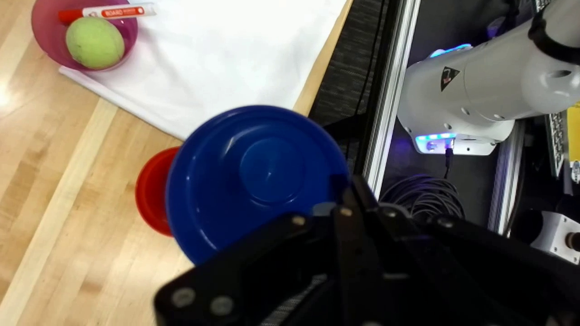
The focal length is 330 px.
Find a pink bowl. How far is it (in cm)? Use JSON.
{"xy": [49, 30], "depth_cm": 42.2}
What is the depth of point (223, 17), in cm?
50.7
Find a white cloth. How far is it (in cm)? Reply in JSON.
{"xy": [224, 55], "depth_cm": 50.6}
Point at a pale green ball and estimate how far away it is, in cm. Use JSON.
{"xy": [95, 44], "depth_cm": 40.3}
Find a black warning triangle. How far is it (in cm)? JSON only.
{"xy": [450, 73], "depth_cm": 48.1}
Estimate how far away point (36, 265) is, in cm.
44.0
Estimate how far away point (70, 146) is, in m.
0.454
